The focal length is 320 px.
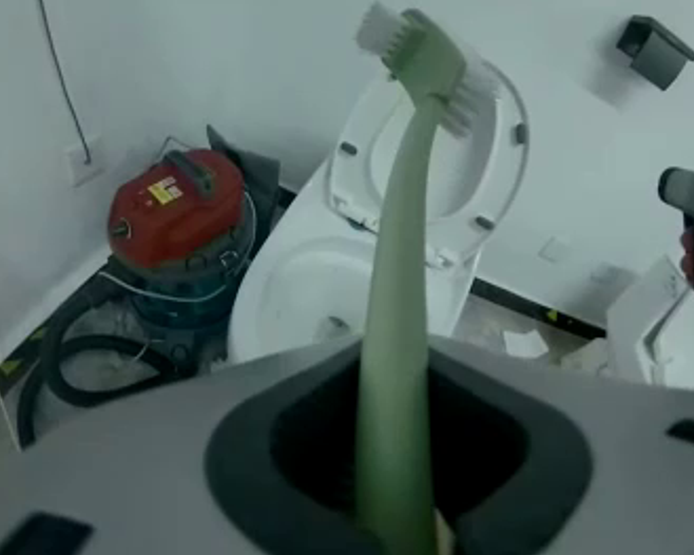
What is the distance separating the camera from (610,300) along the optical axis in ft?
3.607

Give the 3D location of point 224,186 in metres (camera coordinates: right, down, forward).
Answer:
(-0.258, -0.178, 0.628)

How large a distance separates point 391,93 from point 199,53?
1.815 ft

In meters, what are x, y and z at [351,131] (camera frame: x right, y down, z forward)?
(0.005, -0.289, 0.589)

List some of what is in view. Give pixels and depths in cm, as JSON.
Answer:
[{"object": "handle", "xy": [391, 342], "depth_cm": 9.8}]

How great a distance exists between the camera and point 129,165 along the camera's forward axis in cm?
70.3

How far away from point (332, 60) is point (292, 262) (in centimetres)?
58.8

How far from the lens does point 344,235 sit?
68.9cm

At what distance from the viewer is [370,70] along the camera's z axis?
754mm

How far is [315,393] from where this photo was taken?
0.084m

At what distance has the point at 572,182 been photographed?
0.808m

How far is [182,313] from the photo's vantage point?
724 millimetres

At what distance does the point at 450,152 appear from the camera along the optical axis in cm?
58.0

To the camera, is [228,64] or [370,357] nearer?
[370,357]

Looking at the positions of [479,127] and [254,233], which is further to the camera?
[254,233]

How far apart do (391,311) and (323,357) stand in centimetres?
2.5

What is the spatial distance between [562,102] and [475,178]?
431mm

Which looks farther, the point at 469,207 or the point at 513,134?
the point at 469,207
